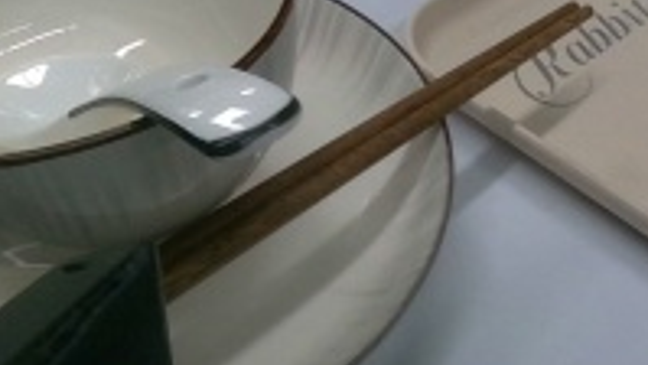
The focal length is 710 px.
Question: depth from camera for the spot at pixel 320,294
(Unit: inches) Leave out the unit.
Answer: 7.3

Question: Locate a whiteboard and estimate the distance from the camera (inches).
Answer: No whiteboard in view.

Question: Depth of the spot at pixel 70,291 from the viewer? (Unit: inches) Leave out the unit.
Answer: 3.1

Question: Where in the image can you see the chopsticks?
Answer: 385,128

